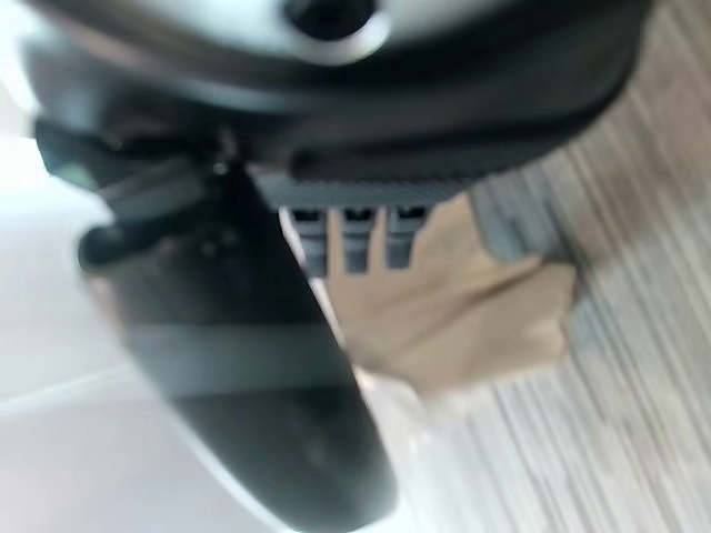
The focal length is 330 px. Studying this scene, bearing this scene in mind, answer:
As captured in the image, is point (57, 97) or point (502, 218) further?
point (502, 218)

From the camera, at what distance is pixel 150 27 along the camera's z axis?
0.135 feet

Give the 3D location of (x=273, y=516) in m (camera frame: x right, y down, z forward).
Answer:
(-0.019, 0.058, 0.082)

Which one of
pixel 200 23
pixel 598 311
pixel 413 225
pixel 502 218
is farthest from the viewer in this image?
pixel 502 218

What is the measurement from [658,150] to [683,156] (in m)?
0.03

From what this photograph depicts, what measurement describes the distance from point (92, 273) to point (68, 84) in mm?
33

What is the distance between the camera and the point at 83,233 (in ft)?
0.27

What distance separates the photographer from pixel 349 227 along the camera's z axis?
0.352ft

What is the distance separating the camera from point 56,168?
6.3 centimetres

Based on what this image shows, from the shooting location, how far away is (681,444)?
19.67 inches

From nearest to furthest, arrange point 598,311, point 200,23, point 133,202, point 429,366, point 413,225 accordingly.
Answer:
point 200,23 < point 133,202 < point 413,225 < point 429,366 < point 598,311

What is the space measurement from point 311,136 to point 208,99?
0.02 m

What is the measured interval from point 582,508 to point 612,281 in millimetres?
468

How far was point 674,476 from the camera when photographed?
0.51m

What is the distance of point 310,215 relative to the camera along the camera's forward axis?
0.11 metres

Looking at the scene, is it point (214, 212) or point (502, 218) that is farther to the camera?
point (502, 218)

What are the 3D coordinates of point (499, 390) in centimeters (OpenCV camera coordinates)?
(33.8, 25.7, 76.7)

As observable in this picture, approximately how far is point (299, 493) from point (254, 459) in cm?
1.6

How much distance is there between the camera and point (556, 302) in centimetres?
52.0

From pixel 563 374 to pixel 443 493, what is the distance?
63.6 cm

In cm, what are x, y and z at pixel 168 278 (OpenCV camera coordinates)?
(-2.9, 0.0, 5.2)

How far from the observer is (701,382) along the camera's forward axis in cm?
46.6

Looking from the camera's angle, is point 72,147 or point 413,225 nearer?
point 72,147
